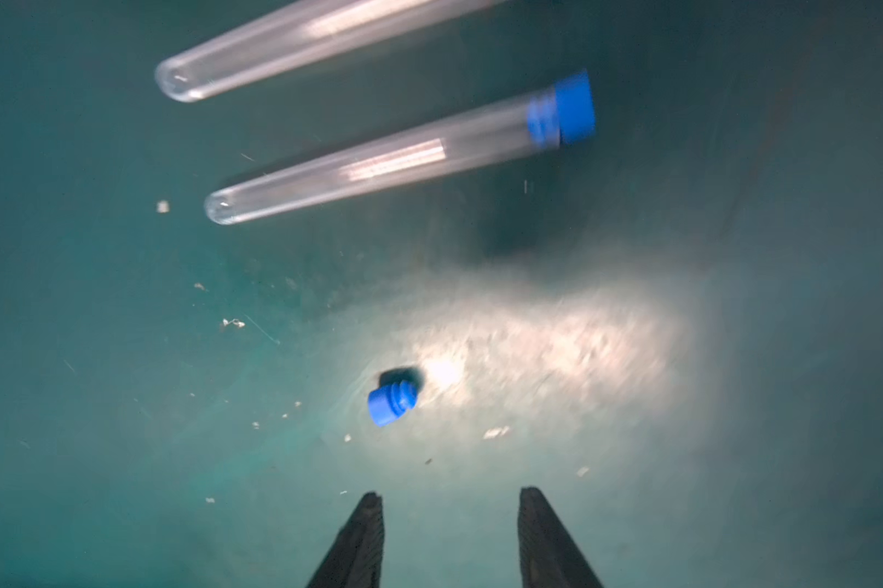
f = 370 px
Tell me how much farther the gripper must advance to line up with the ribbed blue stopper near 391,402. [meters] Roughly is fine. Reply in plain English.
For the fingertips to be even with the ribbed blue stopper near 391,402, the arm must advance 0.07 meters.
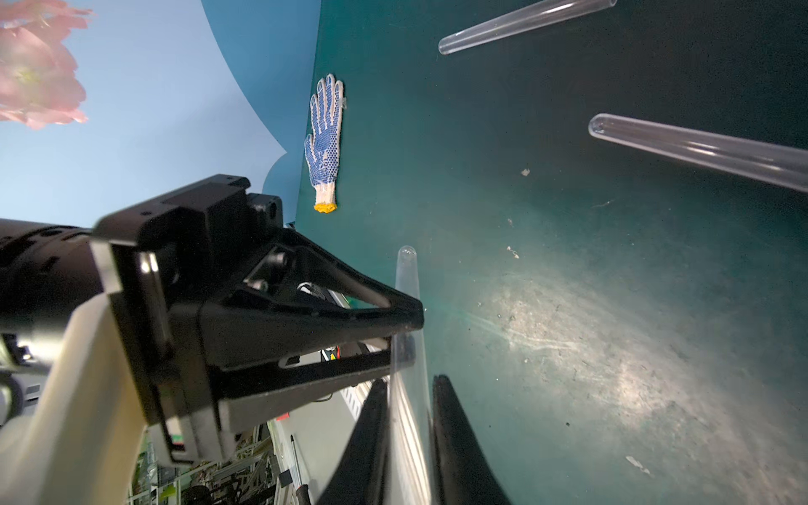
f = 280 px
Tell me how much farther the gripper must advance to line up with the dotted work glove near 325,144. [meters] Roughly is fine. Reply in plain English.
For the fingertips to be even with the dotted work glove near 325,144, the arm must advance 0.43 meters.
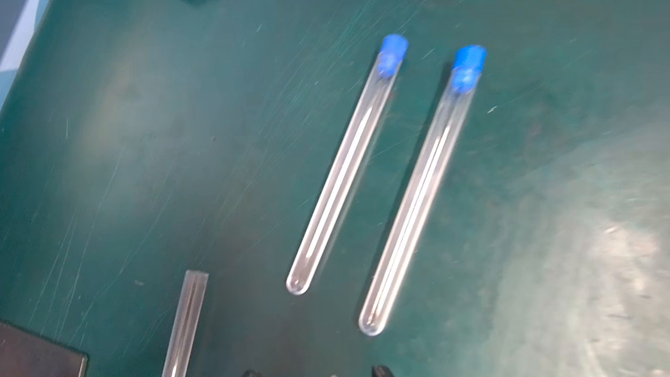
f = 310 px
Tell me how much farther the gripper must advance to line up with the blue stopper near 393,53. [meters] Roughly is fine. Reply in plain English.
For the fingertips to be even with the blue stopper near 393,53, the arm must advance 0.15 meters.
